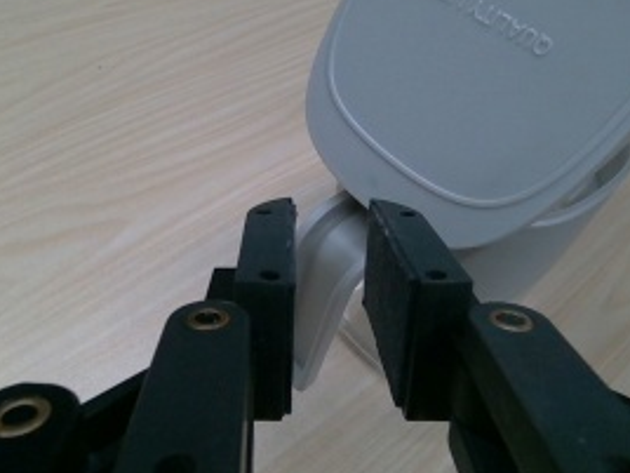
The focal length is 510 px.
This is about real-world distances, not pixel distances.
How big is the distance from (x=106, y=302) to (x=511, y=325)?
7.20 inches

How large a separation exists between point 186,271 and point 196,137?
0.092 metres

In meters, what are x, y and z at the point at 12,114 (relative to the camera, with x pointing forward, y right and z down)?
(0.279, -0.169, -0.069)

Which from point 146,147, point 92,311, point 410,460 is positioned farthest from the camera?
point 146,147

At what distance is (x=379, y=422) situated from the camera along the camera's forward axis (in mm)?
198

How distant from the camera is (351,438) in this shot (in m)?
0.192

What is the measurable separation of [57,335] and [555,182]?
0.188 m

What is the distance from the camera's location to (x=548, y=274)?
0.841 feet

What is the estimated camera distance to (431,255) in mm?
88

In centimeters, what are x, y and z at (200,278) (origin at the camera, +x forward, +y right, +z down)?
(22.8, -5.2, 1.9)

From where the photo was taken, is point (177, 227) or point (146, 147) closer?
point (177, 227)

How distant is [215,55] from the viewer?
1.117 ft

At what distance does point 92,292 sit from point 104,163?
0.080 metres

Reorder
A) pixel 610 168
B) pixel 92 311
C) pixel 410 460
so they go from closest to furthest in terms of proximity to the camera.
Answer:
pixel 610 168 → pixel 410 460 → pixel 92 311

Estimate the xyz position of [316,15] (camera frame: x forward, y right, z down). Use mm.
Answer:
(391, 0, -168)

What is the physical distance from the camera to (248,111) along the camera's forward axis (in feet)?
1.006

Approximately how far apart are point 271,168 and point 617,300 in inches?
7.32

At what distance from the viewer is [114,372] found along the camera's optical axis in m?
0.196

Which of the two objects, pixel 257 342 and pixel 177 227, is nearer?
pixel 257 342

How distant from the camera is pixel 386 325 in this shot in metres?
0.094

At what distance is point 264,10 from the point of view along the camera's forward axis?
0.386 m

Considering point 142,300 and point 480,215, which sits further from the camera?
point 142,300

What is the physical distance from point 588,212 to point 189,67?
0.263m
